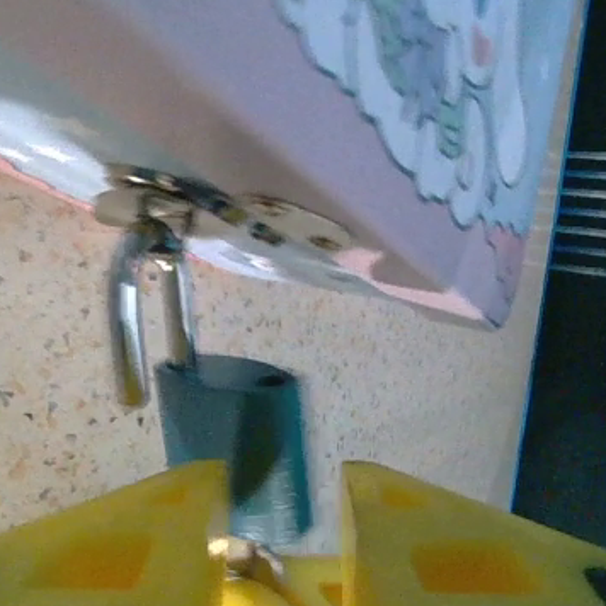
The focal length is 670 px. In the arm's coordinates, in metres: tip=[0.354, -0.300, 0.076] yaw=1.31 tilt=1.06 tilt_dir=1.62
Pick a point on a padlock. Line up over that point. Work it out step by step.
Padlock: at (230, 407)
Where the gripper would land: (268, 491)
Offset right in the picture ≈ -0.002 m
Offset up in the picture ≈ 0.013 m
Picture right, in the arm's axes = (cos(yaw), sin(yaw)) = (cos(1.31), sin(1.31)) = (0.258, 0.966)
Picture up, in the arm's axes = (-sin(yaw), cos(yaw)) = (-0.966, 0.258)
Move = offset right × picture right + offset up × picture up = -0.002 × (0.258, 0.966) + 0.013 × (-0.966, 0.258) = (-0.013, 0.001) m
Target = tip + move = (0.354, -0.300) + (-0.013, 0.001) = (0.341, -0.299) m
Distance to move = √((-0.013)² + 0.001²) = 0.013 m
Lined up before moving (within 0.02 m)? 0.013 < 0.02, so yes
